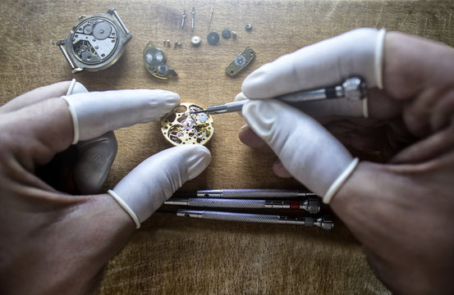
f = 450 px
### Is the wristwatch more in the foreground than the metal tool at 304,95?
nope

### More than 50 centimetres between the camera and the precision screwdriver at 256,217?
nope

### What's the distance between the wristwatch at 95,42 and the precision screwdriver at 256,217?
13.8 centimetres

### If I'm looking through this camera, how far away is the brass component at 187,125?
25.4 centimetres

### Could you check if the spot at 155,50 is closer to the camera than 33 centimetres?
yep

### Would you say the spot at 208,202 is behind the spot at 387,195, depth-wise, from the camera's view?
yep

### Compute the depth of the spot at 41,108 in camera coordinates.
20.1 centimetres

